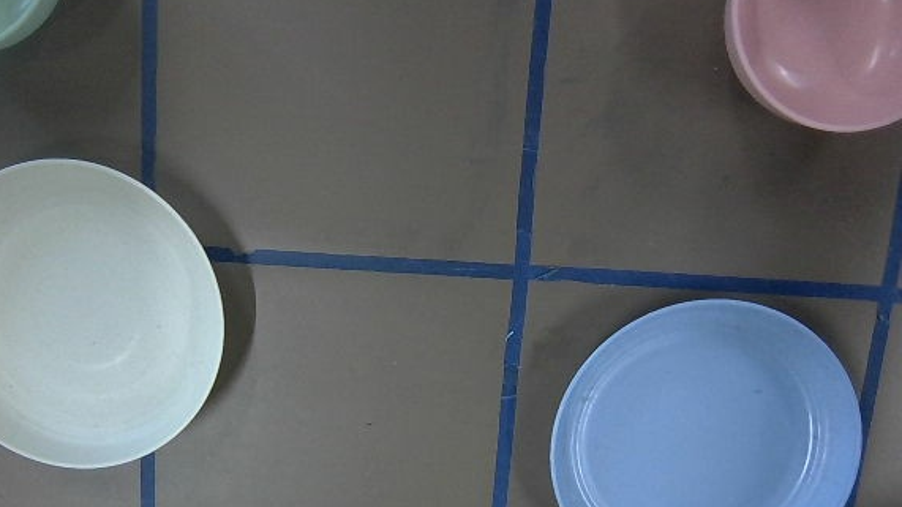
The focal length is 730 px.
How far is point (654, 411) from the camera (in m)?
0.496
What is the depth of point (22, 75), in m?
0.471
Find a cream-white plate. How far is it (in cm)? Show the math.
Pixel: (71, 311)
Edge pixels: (71, 160), (71, 468)
Span in the image = 468 − 160 = 308 px
Real span ≈ 20.1 cm
Distance from the camera = focal length × real span ÷ span in the image = 730 × 20.1 ÷ 308 = 47.6 cm
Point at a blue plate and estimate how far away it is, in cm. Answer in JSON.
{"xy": [705, 446], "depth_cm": 50.0}
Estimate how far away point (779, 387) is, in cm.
49.0
